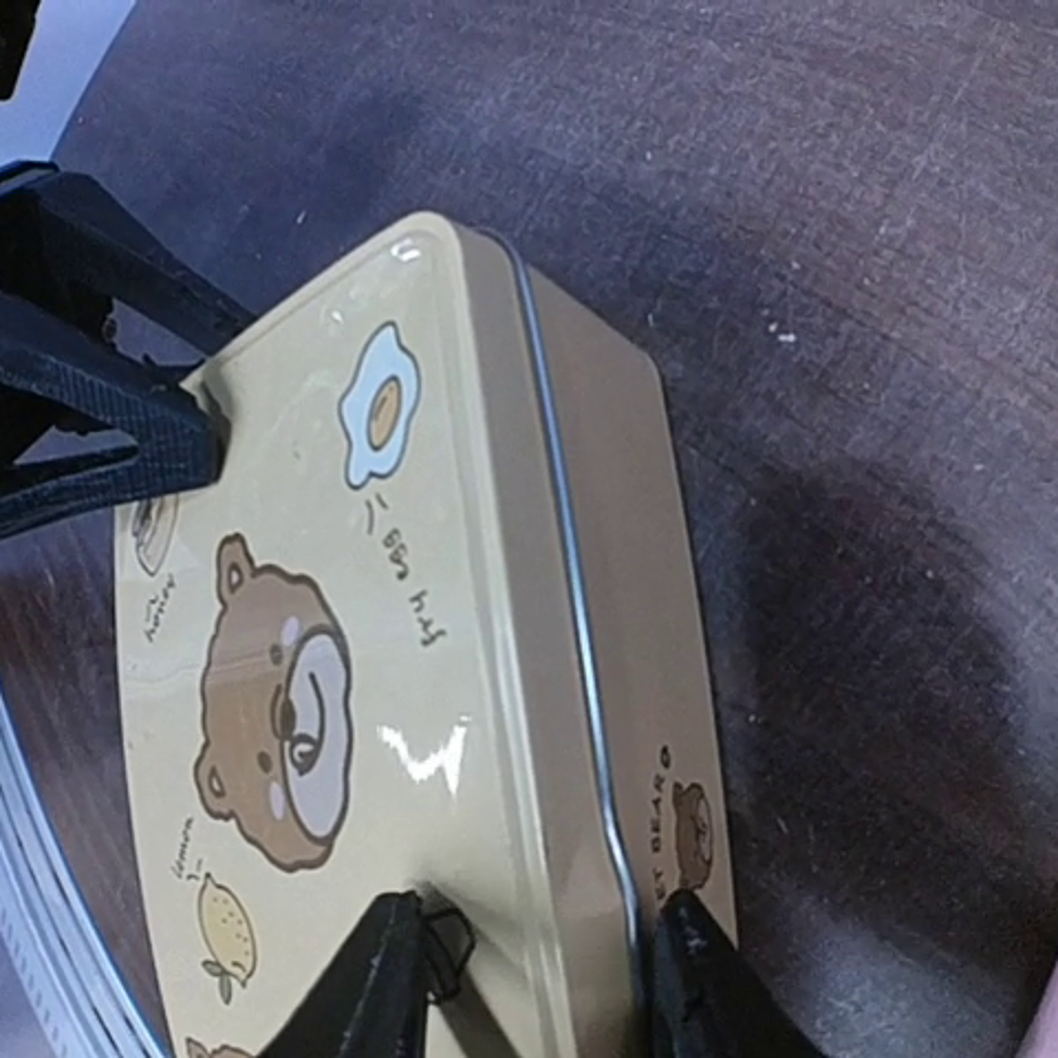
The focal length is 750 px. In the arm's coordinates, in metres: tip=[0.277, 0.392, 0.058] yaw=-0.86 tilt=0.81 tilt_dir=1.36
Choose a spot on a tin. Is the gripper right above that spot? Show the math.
Tin: pixel (406, 664)
Spot straight below the gripper: (536, 924)
Gap right in the picture ≈ -0.011 m
Gap up in the picture ≈ 0.036 m
Picture right, in the arm's axes = (cos(yaw), sin(yaw)) = (cos(-0.86), sin(-0.86)) = (0.652, -0.758)
Picture up, in the arm's axes = (-sin(yaw), cos(yaw)) = (0.758, 0.652)
Move = gap right × picture right + gap up × picture up = -0.011 × (0.652, -0.758) + 0.036 × (0.758, 0.652) = (0.020, 0.032) m
Target = tip + move = (0.277, 0.392) + (0.020, 0.032) = (0.297, 0.424) m
Length of the move = √(0.020² + 0.032²) = 0.038 m
Lined up (within 0.02 m)? 0.038 ≥ 0.02, so no
